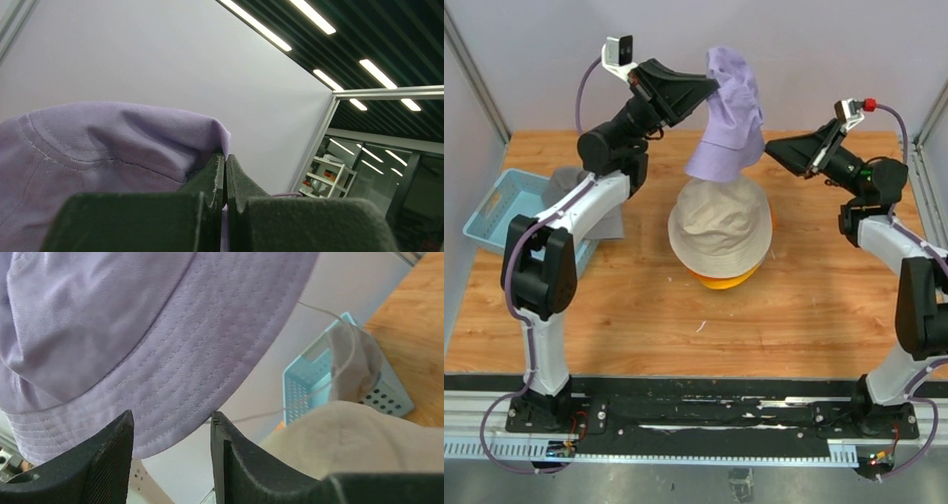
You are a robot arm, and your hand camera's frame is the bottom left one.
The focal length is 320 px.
- From the camera, how far is the beige hat at column 389, row 438? Tell me briefly.
- Depth: 21.1 centimetres.
- whats closer to the camera the brim at column 171, row 341 or the spot at column 339, row 429
Tell me briefly.
- Looks like the brim at column 171, row 341.
- Depth to the spot at column 61, row 398, please. Tell me briefly.
- Roughly 18.2 centimetres from the viewpoint.
- In this picture, how far from the camera is the spot at column 195, row 342? Tell me briefly.
- The camera is 15.5 centimetres from the spot at column 195, row 342.
- What depth does the camera see the spot at column 179, row 296 at? Tell me briefly.
- Looks like 15.9 centimetres.
- Need depth of the spot at column 313, row 279 from the camera. Tell me briefly.
- It's about 81.5 centimetres away.
